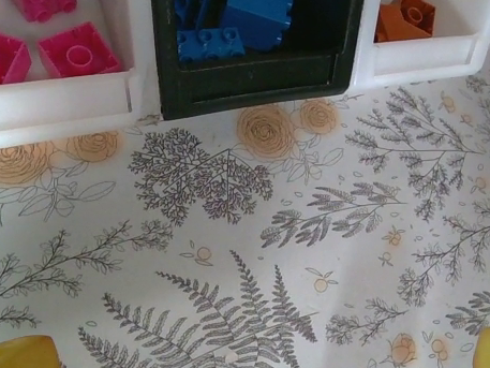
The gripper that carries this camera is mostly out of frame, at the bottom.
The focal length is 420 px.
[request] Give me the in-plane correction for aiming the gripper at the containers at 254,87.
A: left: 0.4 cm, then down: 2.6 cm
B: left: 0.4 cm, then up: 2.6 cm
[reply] B
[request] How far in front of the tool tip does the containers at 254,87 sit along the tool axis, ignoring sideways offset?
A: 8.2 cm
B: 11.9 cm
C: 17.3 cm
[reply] C
